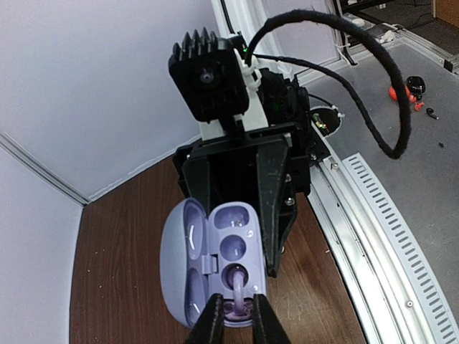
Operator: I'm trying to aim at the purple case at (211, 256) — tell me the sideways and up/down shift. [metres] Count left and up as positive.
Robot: 0.013, 0.005
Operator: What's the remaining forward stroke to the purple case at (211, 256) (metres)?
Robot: 0.026
